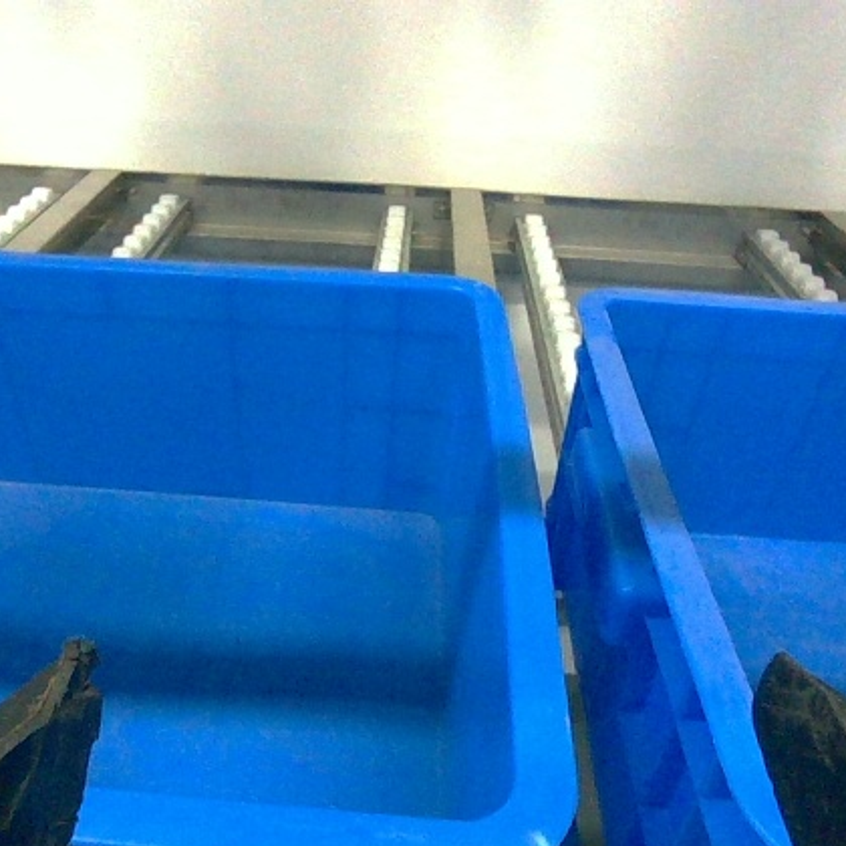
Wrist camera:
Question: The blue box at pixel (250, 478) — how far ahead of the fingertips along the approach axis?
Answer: about 374 millimetres

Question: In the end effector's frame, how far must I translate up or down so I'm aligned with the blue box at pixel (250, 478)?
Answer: down by 173 millimetres

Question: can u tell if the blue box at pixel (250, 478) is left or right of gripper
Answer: left

